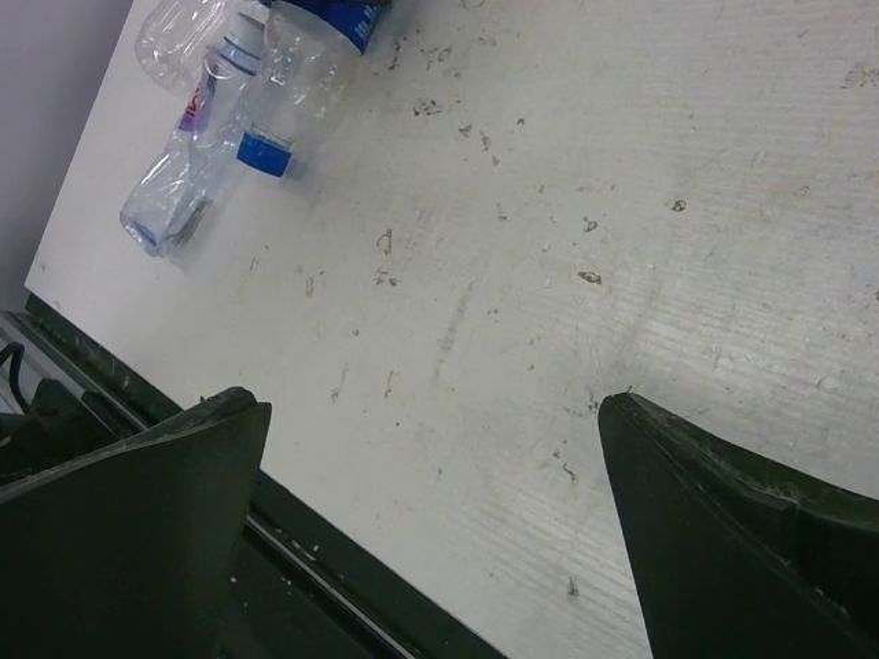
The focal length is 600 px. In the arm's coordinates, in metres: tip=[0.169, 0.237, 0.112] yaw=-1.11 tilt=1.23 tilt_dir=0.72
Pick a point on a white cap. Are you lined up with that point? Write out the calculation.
White cap: at (247, 30)
Where the gripper would land, going straight down: (596, 436)
Offset right in the picture ≈ -0.203 m
Offset up in the picture ≈ 0.272 m
Picture right, in the arm's axes = (cos(yaw), sin(yaw)) = (cos(-1.11), sin(-1.11)) = (0.445, -0.896)
Picture up, in the arm's axes = (-sin(yaw), cos(yaw)) = (0.896, 0.445)
Move = offset right × picture right + offset up × picture up = -0.203 × (0.445, -0.896) + 0.272 × (0.896, 0.445) = (0.153, 0.303) m
New position = tip + move = (0.169, 0.237) + (0.153, 0.303) = (0.322, 0.540) m
Distance to move = √(0.153² + 0.303²) = 0.339 m
Lined up (within 0.02 m)? 0.339 ≥ 0.02, so no
